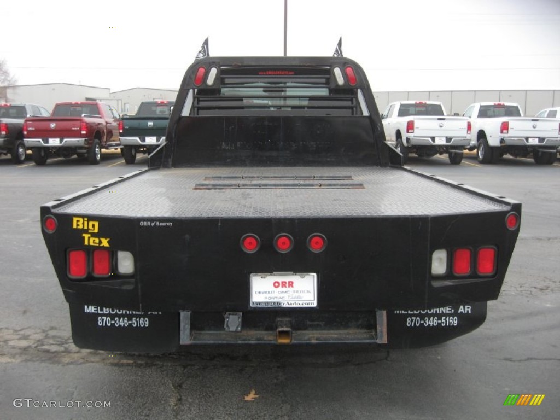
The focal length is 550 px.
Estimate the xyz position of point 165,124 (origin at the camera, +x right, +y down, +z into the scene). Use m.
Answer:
(-3.17, -2.38, 15.22)

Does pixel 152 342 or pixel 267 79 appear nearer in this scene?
pixel 152 342

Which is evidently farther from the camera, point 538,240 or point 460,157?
point 460,157

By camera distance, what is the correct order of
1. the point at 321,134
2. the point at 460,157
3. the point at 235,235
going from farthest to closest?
the point at 460,157
the point at 321,134
the point at 235,235

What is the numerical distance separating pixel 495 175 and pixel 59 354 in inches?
507

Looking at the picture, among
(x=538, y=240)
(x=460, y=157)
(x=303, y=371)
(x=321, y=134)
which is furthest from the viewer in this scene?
(x=460, y=157)

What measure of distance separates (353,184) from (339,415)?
5.04ft

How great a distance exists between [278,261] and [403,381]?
4.25 ft

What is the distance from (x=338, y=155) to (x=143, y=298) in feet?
8.66

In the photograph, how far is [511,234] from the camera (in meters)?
2.70

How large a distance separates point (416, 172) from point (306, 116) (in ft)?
3.64

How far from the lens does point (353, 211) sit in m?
2.72

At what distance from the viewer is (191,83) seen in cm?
487

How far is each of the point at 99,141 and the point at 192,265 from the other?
15557 millimetres

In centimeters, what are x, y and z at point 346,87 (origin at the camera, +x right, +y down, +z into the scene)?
(60, -110, 491)

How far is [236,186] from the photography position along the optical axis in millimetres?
3607

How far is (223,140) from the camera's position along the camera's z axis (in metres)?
4.84

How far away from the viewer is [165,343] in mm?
2988

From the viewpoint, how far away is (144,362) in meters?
3.59

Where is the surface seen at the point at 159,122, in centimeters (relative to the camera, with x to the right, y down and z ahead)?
(-335, -243, 1523)

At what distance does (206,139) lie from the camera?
4848mm

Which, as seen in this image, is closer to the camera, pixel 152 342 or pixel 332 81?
pixel 152 342

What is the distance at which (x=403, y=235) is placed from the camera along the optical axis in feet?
8.61
